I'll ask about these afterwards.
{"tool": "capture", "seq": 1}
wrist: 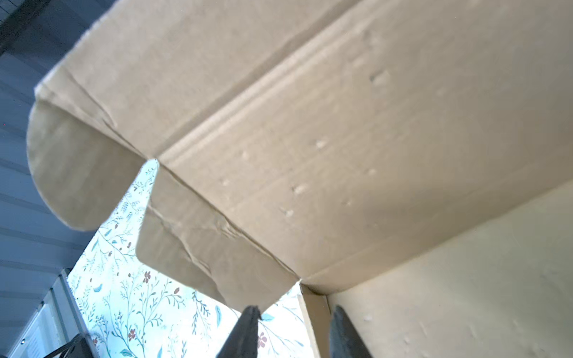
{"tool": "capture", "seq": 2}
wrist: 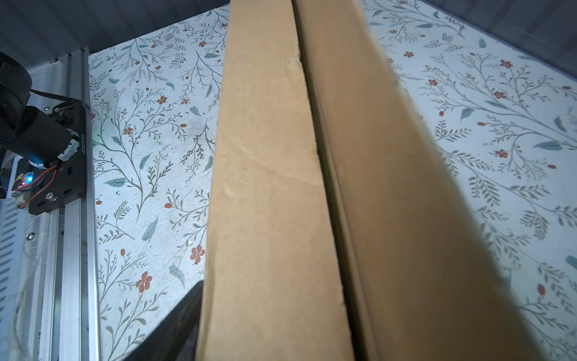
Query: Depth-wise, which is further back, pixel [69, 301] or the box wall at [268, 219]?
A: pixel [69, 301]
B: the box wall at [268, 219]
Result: A: pixel [69, 301]
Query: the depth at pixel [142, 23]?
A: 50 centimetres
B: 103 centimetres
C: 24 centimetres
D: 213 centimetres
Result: A: 50 centimetres
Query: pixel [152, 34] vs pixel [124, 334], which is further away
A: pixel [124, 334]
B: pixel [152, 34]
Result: B: pixel [152, 34]
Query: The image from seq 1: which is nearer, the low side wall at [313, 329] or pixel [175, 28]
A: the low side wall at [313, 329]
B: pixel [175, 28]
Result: B: pixel [175, 28]
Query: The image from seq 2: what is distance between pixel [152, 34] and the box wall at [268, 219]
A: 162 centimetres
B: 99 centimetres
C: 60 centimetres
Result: C: 60 centimetres
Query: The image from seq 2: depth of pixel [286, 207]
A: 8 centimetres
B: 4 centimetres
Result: A: 8 centimetres
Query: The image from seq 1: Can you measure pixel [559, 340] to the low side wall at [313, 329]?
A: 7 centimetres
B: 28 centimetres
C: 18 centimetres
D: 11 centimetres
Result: C: 18 centimetres
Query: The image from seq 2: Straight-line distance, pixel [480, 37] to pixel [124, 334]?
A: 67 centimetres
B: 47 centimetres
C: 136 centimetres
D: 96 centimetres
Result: A: 67 centimetres
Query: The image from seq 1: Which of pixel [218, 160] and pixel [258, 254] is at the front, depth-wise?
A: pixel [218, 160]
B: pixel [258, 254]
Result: A: pixel [218, 160]
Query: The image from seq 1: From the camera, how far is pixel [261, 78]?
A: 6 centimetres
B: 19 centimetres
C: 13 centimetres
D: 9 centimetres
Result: D: 9 centimetres
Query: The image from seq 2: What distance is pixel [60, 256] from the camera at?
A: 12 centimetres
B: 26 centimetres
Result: B: 26 centimetres
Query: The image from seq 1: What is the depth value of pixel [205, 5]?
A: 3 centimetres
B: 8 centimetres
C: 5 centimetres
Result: B: 8 centimetres
